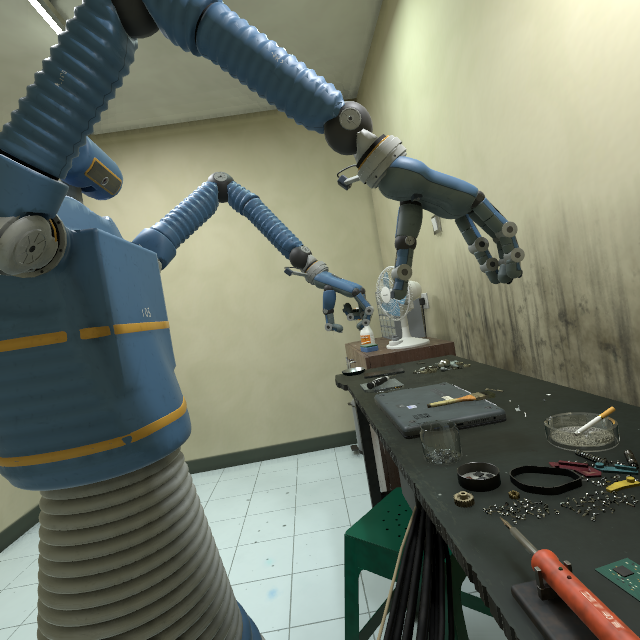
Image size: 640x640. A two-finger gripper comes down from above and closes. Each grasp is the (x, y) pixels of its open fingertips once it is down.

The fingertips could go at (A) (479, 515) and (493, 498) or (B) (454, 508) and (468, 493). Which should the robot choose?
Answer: B

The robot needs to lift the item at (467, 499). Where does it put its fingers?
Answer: [[442, 499], [487, 504]]

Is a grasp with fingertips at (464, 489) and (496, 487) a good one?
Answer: No

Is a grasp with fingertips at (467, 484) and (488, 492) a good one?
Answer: No

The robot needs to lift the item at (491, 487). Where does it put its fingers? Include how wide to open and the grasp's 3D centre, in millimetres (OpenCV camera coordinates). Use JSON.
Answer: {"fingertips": [[458, 490], [507, 481]], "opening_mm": 75, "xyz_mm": [241, 245, 583]}

